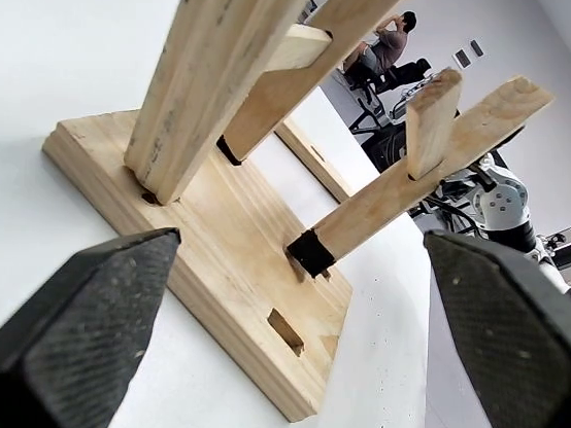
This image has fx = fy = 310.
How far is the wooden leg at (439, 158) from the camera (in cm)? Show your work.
Actual size ≈ 24.3 cm
Edge pixels: (298, 262), (538, 87)
Apparent size = √((538 - 298)² + (262 - 87)²) = 297 px
Depth = focal length · actual size / apparent size = 310 · 24.3 / 297 = 25.4 cm
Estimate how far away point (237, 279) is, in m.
0.207
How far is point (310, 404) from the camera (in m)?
0.195
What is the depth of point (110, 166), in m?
0.180
